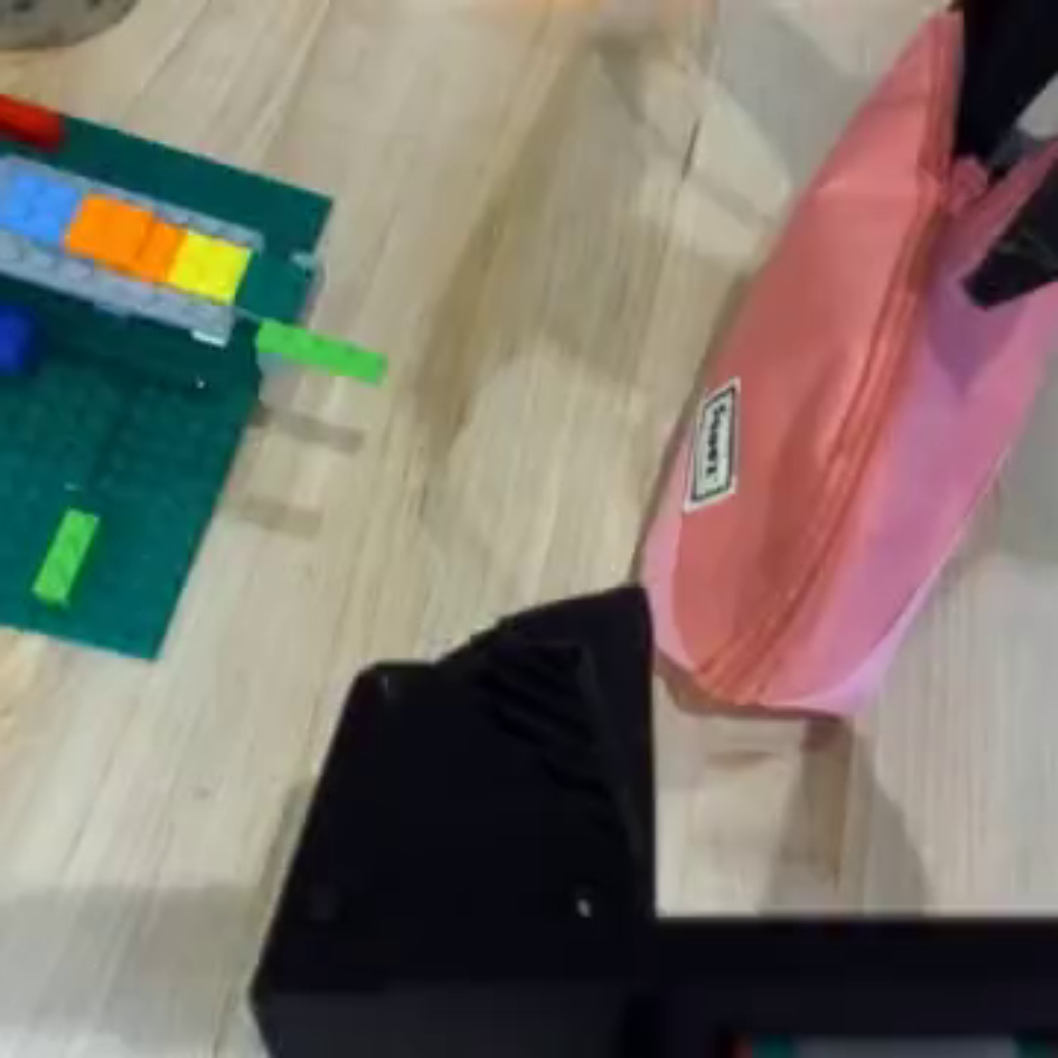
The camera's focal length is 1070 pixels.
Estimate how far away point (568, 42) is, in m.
0.402
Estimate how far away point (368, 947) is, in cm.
10.0
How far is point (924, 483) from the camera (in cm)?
29.7
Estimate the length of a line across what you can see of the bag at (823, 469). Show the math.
Real size ≈ 16.9 cm
Edges: (696, 695), (987, 178)
Apparent size = √((987 − 696)² + (695 − 178)²) = 593 px
